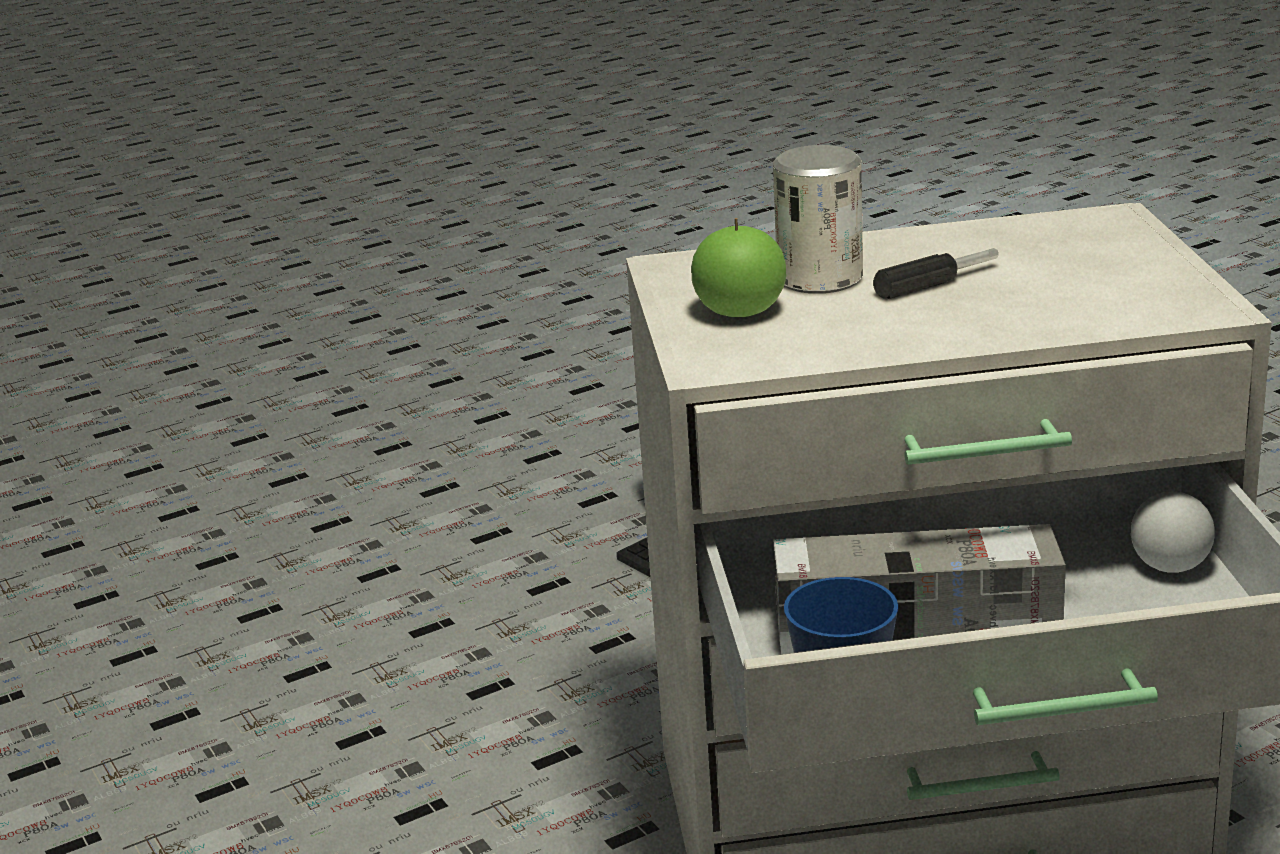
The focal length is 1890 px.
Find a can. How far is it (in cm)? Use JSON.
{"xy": [819, 217], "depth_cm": 157.0}
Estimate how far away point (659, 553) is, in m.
1.715
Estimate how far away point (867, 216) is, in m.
3.328
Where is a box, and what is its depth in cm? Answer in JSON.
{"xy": [937, 576], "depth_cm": 145.7}
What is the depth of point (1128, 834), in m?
1.681
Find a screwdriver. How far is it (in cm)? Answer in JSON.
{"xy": [925, 272], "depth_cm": 158.5}
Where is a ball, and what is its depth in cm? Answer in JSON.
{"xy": [1172, 531], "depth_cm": 152.3}
